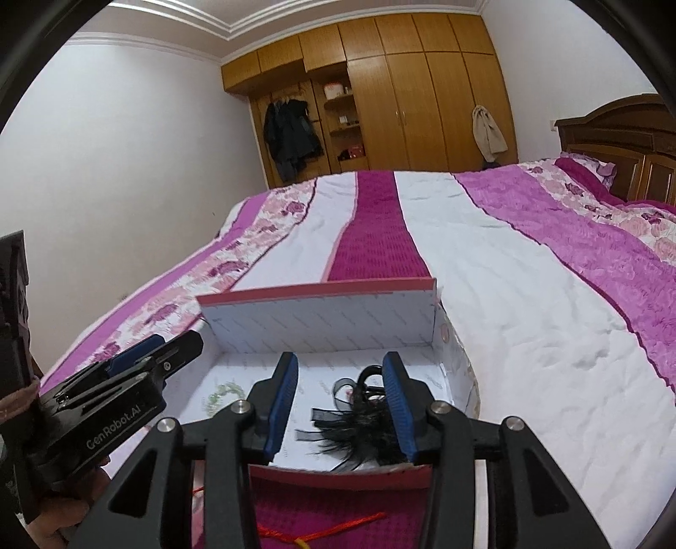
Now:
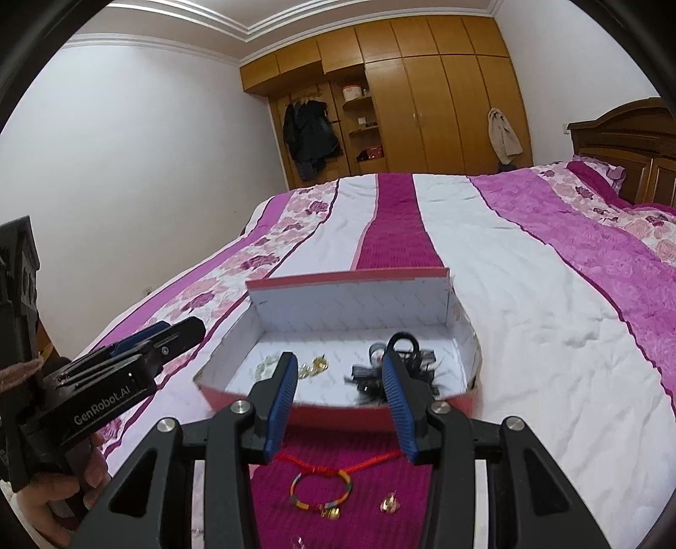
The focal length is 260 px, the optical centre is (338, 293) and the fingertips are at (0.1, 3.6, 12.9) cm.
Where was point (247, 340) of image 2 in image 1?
[200, 364]
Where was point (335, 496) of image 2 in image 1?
out of view
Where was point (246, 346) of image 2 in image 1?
[200, 371]
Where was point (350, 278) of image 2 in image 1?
[319, 291]
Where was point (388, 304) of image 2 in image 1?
[362, 322]
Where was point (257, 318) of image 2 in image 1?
[213, 337]
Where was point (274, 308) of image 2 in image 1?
[230, 326]
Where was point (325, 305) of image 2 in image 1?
[287, 323]
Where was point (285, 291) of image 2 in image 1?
[242, 307]
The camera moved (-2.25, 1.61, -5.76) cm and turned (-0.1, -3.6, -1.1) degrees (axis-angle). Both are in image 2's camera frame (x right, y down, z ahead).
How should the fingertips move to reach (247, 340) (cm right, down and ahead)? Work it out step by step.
In image 1: (200, 364)
Lens distortion: too large to triangulate
Depth ≈ 34.1 cm
Right of the camera ≈ -12.6 cm
Down from the camera ≈ 6.6 cm
Offset = (right, down, depth) - fingertips = (-12.6, 6.6, 34.1) - (0.1, 3.6, 12.9) = (-12.7, 3.0, 21.2) cm
Between the fingers? no
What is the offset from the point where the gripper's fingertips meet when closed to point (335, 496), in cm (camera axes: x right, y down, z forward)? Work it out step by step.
In image 1: out of view, so can't triangulate
Depth ≈ 15.2 cm
Right of the camera ≈ -0.2 cm
Down from the camera ≈ 15.4 cm
Offset = (right, down, depth) - fingertips = (-0.2, 15.4, 15.2) - (0.1, 3.6, 12.9) = (-0.3, 11.8, 2.3) cm
Between the fingers? no
